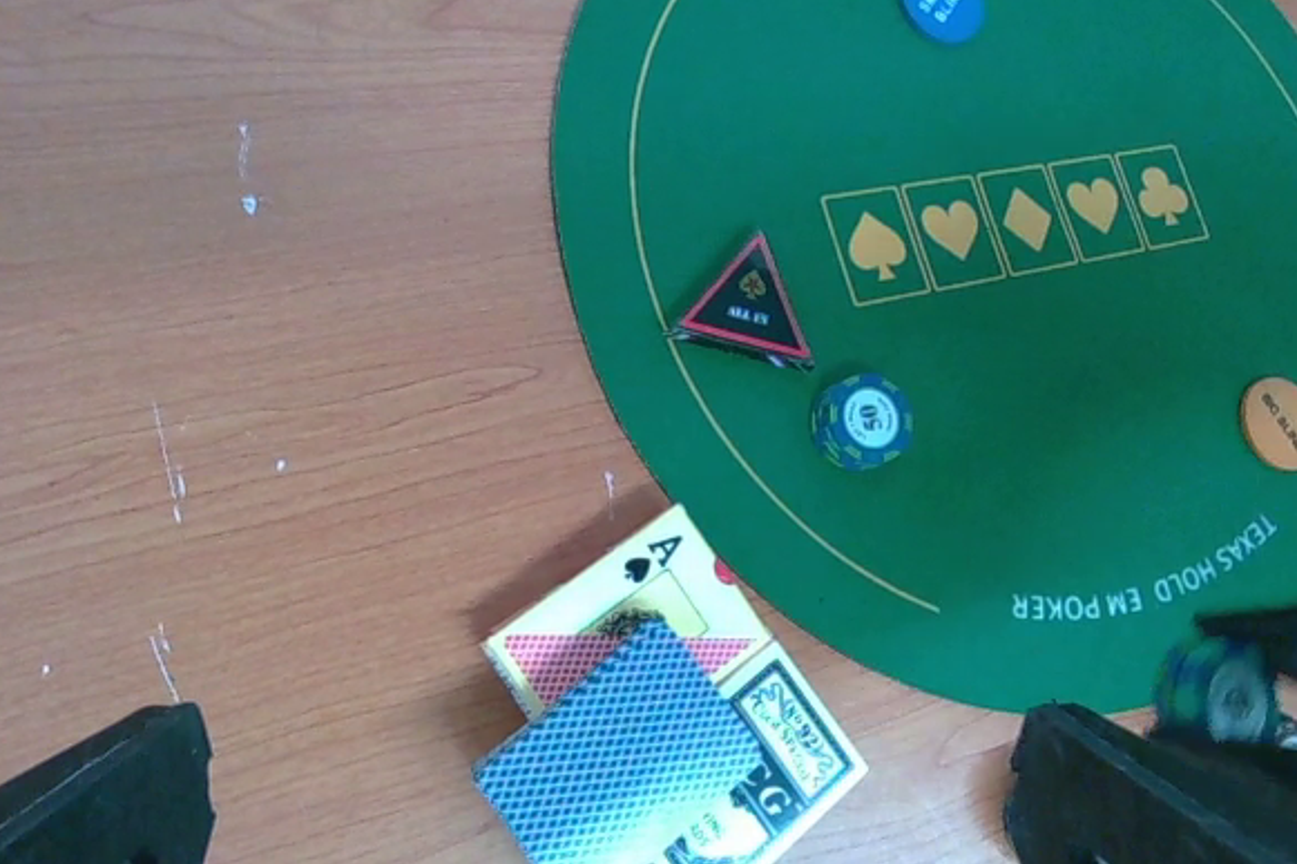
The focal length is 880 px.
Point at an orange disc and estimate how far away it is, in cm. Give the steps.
Pixel: (1280, 418)
Edge pixels: (1282, 378), (1282, 469)
Span in the image = 469 − 378 = 91 px
True span ≈ 4.9 cm
Distance = focal length × true span / span in the image = 880 × 4.9 / 91 = 47.4 cm
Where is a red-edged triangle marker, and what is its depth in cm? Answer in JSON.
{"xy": [744, 315], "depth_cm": 37.7}
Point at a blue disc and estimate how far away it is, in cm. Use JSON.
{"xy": [943, 3], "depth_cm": 44.8}
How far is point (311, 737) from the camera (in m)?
0.31
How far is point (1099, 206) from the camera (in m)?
0.45
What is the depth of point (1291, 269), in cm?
47.5
